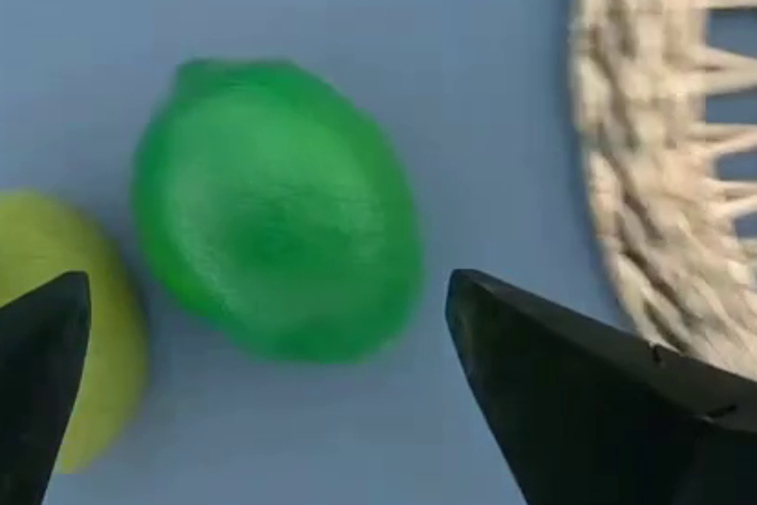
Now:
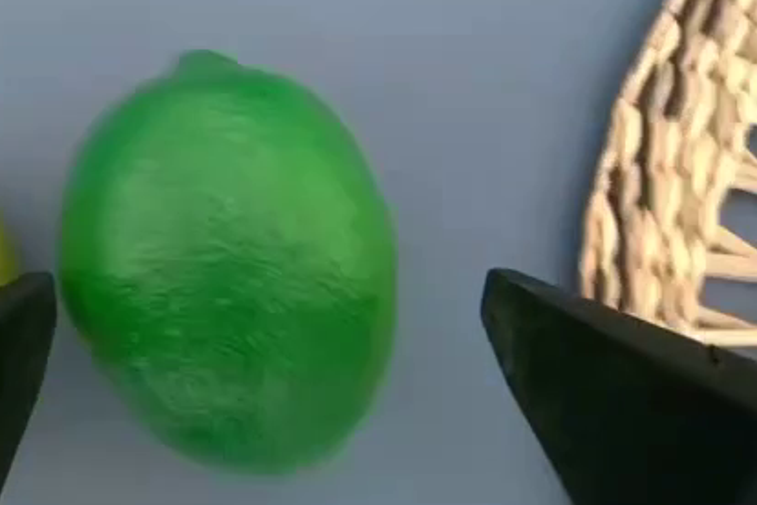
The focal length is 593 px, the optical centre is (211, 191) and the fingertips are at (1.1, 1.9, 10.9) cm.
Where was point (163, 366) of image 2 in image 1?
[246, 309]
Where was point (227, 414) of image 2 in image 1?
[298, 324]
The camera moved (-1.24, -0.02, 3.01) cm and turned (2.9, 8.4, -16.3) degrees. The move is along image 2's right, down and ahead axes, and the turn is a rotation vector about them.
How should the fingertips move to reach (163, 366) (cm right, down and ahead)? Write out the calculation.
Match in image 1: (246, 309)
Lens distortion: small
Corrected for the turn = (246, 309) rotated by (-2.9, -8.4, 16.3) degrees = (120, 334)
Parallax in x = 120 - 163 = -43 px
Pixels from centre = 120 - 211 = -91 px
Depth = (focal length × move right - pixels from centre × move ahead) / parallax = (593 × (-1.24) - (-91) × 3.01) / (-43) = (-735.32 - (-273.91)) / (-43) = -461.41 / (-43) = 10.7 cm
Right of the camera = (x - centre x) × depth / focal length = (163 - 211) × 10.7 / 593 = -0.9 cm
Down from the camera = (y - centre y) × depth / focal length = (366 - 191) × 10.7 / 593 = 3.2 cm
Offset = (right, down, depth) - fingertips = (-0.9, 3.2, 10.7) - (1.1, 1.9, 10.9) = (-2.0, 1.3, -0.2) cm
Between the fingers? maybe
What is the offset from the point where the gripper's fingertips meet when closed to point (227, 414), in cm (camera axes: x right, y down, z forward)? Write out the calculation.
Match in image 1: (298, 324)
Lens distortion: small
Corrected for the turn = (298, 324) rotated by (-2.9, -8.4, 16.3) degrees = (167, 362)
Parallax in x = 167 - 227 = -60 px
Pixels from centre = 167 - 211 = -44 px
Depth = (focal length × move right - pixels from centre × move ahead) / parallax = (593 × (-1.24) - (-44) × 3.01) / (-60) = (-735.32 - (-132.44)) / (-60) = -602.88 / (-60) = 10.0 cm
Right of the camera = (x - centre x) × depth / focal length = (227 - 211) × 10.0 / 593 = 0.3 cm
Down from the camera = (y - centre y) × depth / focal length = (414 - 191) × 10.0 / 593 = 3.8 cm
Offset = (right, down, depth) - fingertips = (0.3, 3.8, 10.0) - (1.1, 1.9, 10.9) = (-0.8, 1.9, -0.9) cm
Between the fingers? maybe
